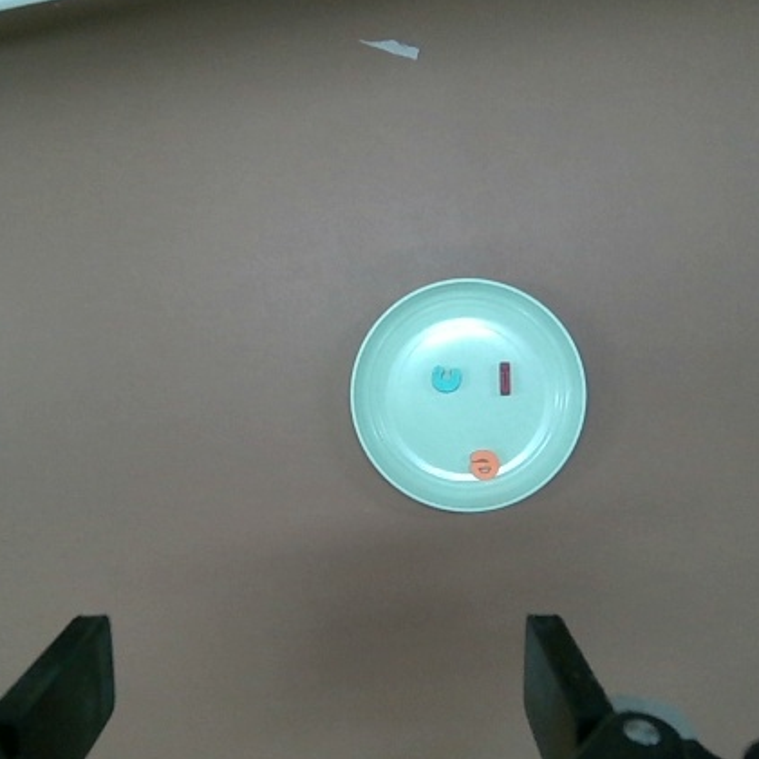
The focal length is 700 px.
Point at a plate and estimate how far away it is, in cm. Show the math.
Position in the image: (465, 374)
Opposite edges: (351, 394), (584, 394)
Size in pixels = 584 − 351 = 233 px
Physical size ≈ 19.5 cm
Depth = focal length × physical size ÷ size in pixels = 700 × 19.5 ÷ 233 = 58.6 cm
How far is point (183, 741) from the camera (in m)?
0.636
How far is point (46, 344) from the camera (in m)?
0.643
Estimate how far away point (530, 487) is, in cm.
58.7
